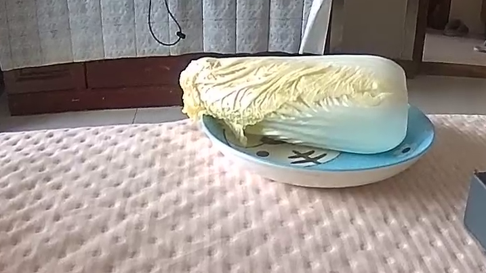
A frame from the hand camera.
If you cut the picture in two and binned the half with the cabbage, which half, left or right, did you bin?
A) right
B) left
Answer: A) right
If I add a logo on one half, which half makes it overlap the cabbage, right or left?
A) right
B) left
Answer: A) right
